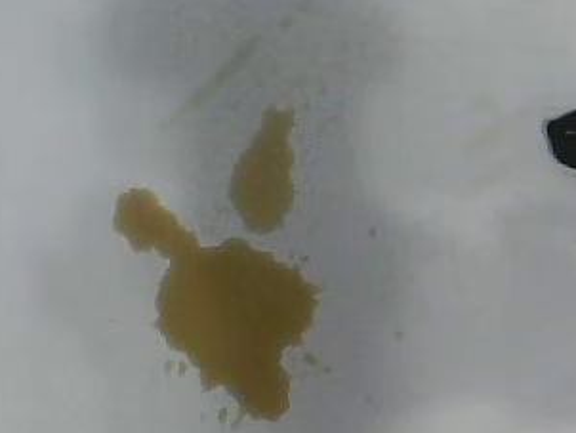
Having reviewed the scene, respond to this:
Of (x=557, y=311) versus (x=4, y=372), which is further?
(x=4, y=372)

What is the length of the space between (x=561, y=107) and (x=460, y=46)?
3.7 centimetres

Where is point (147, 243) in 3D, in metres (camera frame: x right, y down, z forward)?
(-0.047, 0.009, 0.343)

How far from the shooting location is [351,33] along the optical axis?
1.033 ft

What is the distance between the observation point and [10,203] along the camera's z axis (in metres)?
0.37

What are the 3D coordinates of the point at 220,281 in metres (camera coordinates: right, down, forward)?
(-0.022, 0.022, 0.329)

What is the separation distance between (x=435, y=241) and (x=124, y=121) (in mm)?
120

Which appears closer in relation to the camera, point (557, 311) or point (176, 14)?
point (557, 311)

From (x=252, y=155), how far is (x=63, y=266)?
0.08 metres

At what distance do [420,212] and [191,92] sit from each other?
3.60 inches

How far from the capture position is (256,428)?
1.048ft

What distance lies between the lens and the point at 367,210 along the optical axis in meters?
0.31

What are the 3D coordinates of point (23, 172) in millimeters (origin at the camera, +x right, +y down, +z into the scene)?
(-93, -15, 368)

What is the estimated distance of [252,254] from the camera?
0.33m

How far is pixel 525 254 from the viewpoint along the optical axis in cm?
28.4

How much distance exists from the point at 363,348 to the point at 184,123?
0.10 m

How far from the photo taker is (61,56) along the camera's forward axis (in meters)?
0.36

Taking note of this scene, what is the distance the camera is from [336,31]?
0.32m

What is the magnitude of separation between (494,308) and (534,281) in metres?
0.01

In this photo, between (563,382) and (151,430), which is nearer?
(563,382)

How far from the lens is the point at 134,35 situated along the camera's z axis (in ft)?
1.15
